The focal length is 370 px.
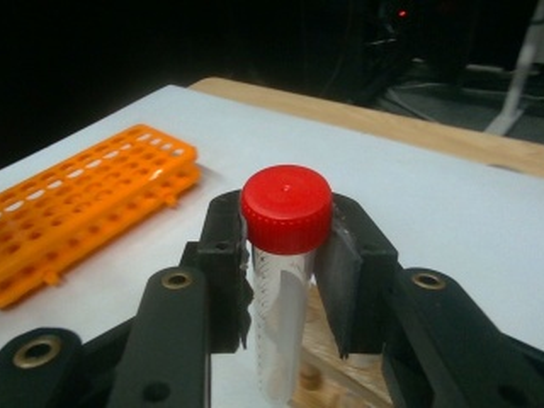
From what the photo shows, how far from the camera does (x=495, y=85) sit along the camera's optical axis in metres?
1.848

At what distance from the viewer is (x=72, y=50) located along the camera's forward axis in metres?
1.058

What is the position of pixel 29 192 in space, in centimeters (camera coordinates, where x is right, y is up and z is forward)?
(-25.2, 1.2, 36.4)

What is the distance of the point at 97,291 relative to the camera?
1.039 feet

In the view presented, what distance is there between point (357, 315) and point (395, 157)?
1.228 feet

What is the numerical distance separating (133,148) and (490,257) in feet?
1.198

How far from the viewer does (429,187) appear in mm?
380

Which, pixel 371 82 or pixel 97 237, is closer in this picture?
pixel 97 237

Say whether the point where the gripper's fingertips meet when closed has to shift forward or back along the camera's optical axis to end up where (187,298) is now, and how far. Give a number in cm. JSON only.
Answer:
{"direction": "back", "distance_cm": 5.2}

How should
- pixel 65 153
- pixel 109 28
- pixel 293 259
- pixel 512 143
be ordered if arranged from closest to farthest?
pixel 293 259
pixel 512 143
pixel 65 153
pixel 109 28

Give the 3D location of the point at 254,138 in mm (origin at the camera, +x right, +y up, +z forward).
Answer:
(-25, 88, 494)

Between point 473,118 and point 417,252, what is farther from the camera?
point 473,118

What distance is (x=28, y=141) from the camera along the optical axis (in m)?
1.003

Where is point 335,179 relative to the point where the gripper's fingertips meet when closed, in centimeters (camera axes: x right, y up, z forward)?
(6.8, 3.3, 29.5)

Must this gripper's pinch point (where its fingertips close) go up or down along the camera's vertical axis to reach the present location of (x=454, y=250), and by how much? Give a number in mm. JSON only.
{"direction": "down", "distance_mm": 32}

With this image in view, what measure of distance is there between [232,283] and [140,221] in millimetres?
341

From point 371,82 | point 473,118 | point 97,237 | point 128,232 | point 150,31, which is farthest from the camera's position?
point 371,82

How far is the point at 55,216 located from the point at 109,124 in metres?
0.295

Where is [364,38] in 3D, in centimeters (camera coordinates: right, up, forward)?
(38.7, 69.9, 158.3)

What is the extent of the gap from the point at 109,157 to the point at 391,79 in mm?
1860

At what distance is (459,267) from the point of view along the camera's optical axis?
0.301 metres

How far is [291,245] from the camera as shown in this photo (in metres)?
0.080

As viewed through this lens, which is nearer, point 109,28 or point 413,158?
point 413,158

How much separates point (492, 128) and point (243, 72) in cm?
107.0

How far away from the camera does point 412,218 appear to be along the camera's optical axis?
34.9cm

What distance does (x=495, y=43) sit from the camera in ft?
6.126

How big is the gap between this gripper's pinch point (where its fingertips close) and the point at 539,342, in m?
0.235
